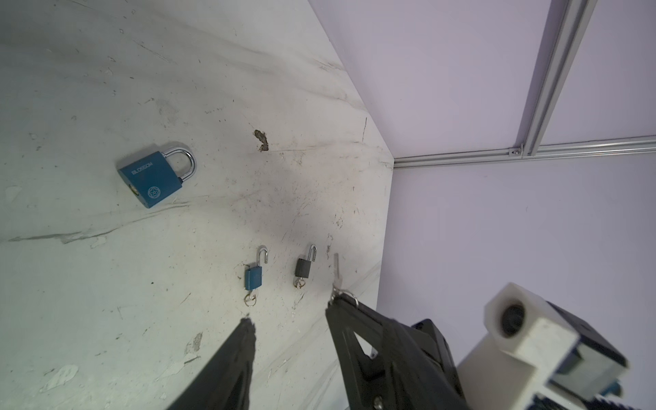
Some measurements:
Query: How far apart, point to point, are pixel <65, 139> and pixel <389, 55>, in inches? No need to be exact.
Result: 21 inches.
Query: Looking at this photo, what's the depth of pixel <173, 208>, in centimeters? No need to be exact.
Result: 24 centimeters.
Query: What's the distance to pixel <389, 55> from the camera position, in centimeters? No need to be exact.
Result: 51 centimeters.
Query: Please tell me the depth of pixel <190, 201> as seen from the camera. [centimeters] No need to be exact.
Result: 25 centimeters.
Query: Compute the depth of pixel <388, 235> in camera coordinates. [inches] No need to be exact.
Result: 33 inches.
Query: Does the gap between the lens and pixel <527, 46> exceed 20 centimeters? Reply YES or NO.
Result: YES.
